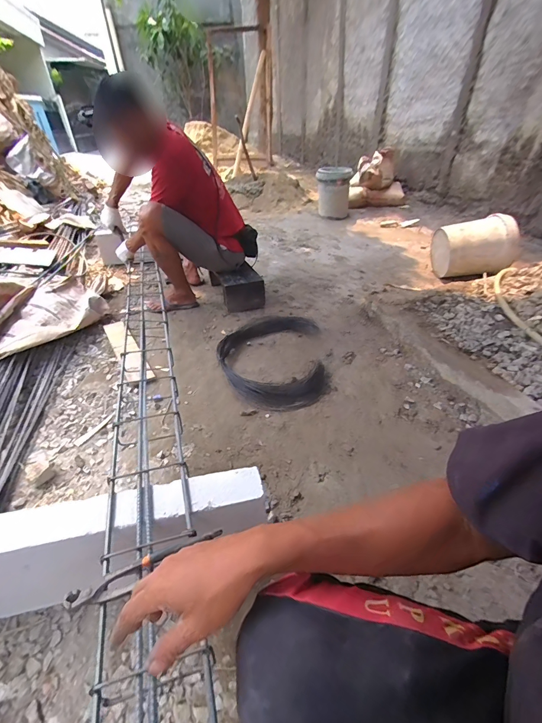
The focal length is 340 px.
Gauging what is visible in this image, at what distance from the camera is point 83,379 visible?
4.120 feet

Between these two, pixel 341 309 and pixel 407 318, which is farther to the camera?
pixel 341 309

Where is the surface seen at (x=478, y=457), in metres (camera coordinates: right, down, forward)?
(0.180, 0.083, 0.292)

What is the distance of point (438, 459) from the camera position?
90.1cm

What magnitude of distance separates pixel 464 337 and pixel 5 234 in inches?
109.53

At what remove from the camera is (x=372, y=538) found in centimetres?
32.7

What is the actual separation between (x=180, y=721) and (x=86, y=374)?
107.9cm

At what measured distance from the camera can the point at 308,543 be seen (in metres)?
0.319

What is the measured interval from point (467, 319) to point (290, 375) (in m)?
0.702

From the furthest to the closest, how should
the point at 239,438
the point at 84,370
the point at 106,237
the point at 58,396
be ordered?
the point at 106,237 → the point at 84,370 → the point at 58,396 → the point at 239,438

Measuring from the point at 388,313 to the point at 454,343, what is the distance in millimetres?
334

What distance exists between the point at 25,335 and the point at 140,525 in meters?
1.104

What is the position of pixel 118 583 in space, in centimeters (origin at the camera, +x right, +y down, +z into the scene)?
(-21.8, 31.7, 48.1)

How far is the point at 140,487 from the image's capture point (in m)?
0.622

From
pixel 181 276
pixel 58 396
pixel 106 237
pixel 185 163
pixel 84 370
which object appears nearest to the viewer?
pixel 58 396

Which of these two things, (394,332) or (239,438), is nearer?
(239,438)

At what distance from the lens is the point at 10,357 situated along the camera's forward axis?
1.201m

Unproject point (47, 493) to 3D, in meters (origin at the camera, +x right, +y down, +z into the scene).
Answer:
(-0.573, 0.338, 0.864)

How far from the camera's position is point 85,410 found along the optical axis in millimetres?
1136

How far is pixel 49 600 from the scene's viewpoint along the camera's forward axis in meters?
0.634

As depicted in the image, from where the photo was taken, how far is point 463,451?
321mm

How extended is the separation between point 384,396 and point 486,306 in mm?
624

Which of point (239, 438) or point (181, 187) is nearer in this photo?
point (239, 438)
